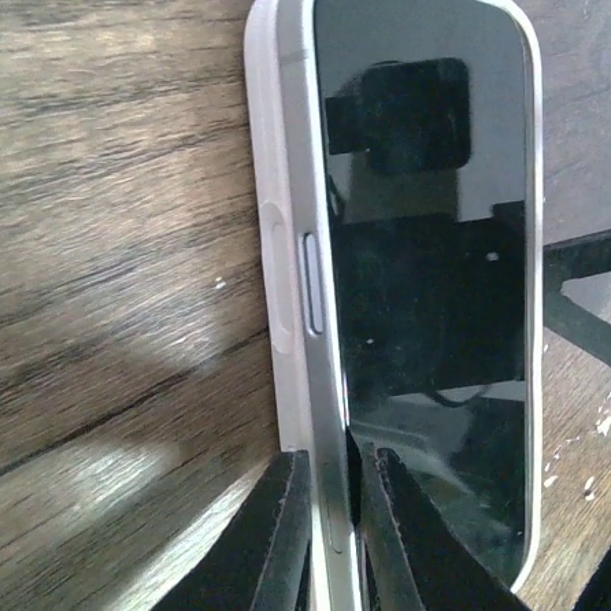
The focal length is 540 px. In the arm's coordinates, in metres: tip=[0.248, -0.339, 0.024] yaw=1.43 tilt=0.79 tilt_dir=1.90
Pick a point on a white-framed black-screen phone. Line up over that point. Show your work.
White-framed black-screen phone: pixel (422, 69)
Going straight down, the gripper lands at: (335, 482)
Gap right in the picture: about 0.019 m
Gap up in the picture: about 0.073 m
Picture right, in the arm's axes = (cos(yaw), sin(yaw)) = (cos(1.43), sin(1.43)) = (0.140, 0.990)
Picture up, in the arm's axes = (-sin(yaw), cos(yaw)) = (-0.990, 0.140)
Move = gap right * picture right + gap up * picture up = 0.019 * (0.140, 0.990) + 0.073 * (-0.990, 0.140) = (-0.070, 0.029) m
Goal = tip + move = (0.248, -0.339) + (-0.070, 0.029) = (0.178, -0.310) m
Distance to move = sqrt((-0.070)^2 + 0.029^2) = 0.076 m
Lined up before moving (within 0.02 m)? 0.076 >= 0.02, so no
